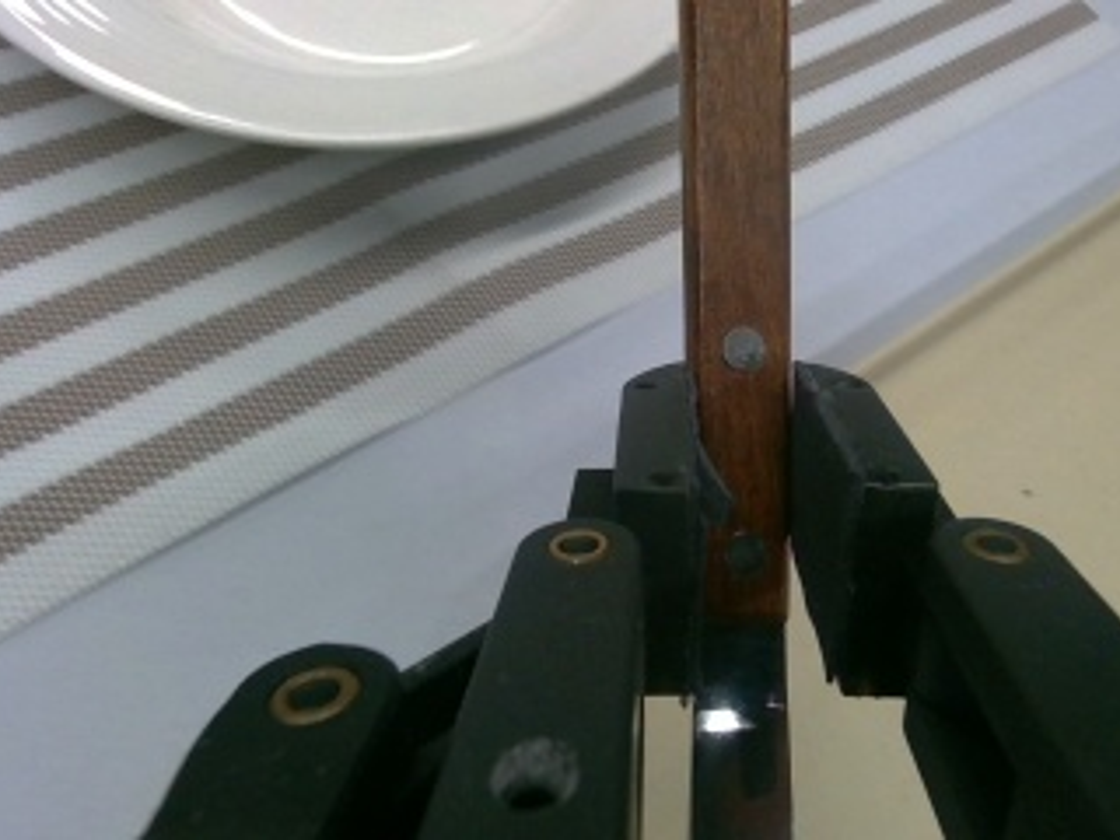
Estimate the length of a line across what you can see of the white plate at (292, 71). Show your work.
True size ≈ 12.8 cm
Edge pixels: (61, 73), (638, 73)
Apparent size = 638 − 61 = 577 px
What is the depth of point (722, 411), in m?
0.10
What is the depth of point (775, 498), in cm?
9.7
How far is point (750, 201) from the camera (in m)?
0.09
